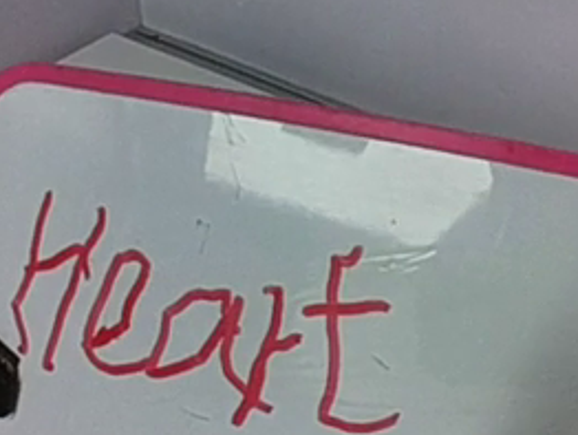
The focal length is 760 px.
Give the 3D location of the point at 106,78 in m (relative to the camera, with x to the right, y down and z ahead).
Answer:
(-0.049, -0.037, 0.198)

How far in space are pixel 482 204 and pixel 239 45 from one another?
0.629 metres

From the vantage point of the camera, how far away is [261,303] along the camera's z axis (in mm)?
191

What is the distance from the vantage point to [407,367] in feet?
0.596

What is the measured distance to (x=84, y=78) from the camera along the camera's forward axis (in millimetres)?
200

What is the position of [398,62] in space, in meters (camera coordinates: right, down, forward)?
(0.093, -0.134, 0.644)

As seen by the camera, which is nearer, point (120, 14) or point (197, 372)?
point (197, 372)

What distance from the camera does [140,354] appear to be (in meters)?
0.205

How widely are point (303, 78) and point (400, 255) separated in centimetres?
57.1

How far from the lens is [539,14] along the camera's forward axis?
0.528m

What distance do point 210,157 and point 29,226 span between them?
0.062m

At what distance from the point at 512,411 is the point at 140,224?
0.350ft

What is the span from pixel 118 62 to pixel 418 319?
63.3 cm

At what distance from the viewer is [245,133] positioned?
0.186m

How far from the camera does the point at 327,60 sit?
699 mm

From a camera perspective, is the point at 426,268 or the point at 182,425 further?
the point at 182,425

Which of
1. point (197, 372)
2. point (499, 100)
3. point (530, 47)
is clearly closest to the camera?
point (197, 372)

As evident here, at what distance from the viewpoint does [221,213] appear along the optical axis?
0.191m

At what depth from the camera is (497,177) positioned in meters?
0.168

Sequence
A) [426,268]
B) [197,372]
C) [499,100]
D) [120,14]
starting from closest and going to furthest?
[426,268] < [197,372] < [499,100] < [120,14]

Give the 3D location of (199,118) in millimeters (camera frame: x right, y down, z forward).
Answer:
(-23, -25, 190)

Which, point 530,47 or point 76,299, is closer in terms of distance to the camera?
point 76,299

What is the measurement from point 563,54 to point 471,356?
1.382ft
